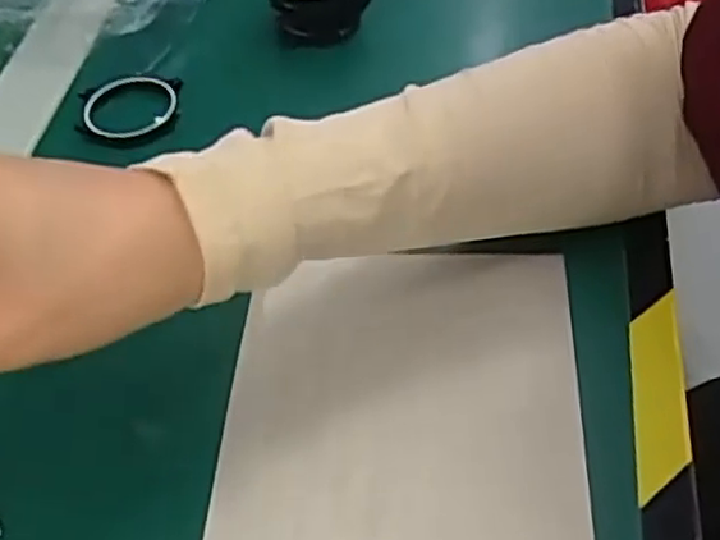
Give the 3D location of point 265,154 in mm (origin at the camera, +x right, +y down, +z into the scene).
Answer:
(-28, -35, 262)

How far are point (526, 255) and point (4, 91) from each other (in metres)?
0.307

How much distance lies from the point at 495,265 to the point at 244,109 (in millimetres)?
357

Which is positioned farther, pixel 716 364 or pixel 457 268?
pixel 716 364

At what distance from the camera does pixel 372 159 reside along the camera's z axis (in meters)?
0.274

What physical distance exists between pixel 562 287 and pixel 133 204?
7.25 inches

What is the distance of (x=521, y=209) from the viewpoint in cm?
32.0

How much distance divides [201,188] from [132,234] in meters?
0.023

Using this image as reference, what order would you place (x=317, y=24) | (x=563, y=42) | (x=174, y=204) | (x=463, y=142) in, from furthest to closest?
(x=317, y=24)
(x=563, y=42)
(x=463, y=142)
(x=174, y=204)

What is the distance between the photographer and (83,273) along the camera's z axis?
0.233 metres

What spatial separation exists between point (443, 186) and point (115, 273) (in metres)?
0.111

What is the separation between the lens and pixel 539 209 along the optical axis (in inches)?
12.77

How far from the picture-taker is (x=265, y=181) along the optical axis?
255mm

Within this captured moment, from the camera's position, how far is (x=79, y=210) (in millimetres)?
234

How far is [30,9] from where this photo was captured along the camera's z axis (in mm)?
480

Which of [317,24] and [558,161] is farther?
[317,24]

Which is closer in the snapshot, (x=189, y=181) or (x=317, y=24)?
(x=189, y=181)

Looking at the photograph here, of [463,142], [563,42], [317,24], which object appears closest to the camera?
[463,142]

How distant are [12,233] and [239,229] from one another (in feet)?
0.193

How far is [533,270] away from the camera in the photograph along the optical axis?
35.6 cm

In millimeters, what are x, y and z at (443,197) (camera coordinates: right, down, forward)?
(29, -25, 293)

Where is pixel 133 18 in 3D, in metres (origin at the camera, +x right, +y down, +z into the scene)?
(-0.124, -0.138, 0.476)

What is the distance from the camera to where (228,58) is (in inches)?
23.58
